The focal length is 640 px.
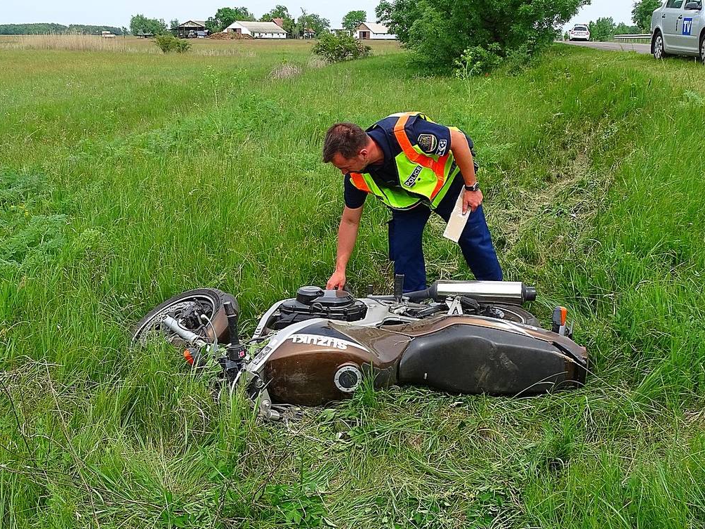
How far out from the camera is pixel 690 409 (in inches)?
126

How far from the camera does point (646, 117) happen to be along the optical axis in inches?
267

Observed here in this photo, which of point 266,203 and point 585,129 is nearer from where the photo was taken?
point 266,203

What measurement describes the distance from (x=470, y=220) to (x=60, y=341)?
8.36ft

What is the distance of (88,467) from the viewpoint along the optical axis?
2.73 meters

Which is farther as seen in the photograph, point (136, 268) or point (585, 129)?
point (585, 129)

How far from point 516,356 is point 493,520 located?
825 millimetres

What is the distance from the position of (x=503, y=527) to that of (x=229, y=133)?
6.52m

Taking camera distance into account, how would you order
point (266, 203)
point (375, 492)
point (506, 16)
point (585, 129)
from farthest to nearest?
point (506, 16) → point (585, 129) → point (266, 203) → point (375, 492)

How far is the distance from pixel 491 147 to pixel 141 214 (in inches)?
140

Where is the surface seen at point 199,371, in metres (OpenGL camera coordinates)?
(-0.82, -0.57, -3.44)

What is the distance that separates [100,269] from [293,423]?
214cm

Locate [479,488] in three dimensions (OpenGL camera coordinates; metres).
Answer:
(0.55, -0.97, -2.78)

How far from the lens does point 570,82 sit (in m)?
9.55

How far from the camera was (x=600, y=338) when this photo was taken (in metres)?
3.82

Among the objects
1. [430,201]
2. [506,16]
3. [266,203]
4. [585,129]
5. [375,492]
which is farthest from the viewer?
[506,16]

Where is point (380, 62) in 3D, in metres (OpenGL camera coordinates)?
(0.93, 6.58, -21.01)

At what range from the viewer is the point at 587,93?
27.6 ft

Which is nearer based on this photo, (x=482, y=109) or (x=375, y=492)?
(x=375, y=492)

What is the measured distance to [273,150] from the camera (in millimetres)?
7326

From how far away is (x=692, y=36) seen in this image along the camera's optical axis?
10594 mm

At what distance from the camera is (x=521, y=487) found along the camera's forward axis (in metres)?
2.76

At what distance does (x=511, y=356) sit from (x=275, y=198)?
324 centimetres
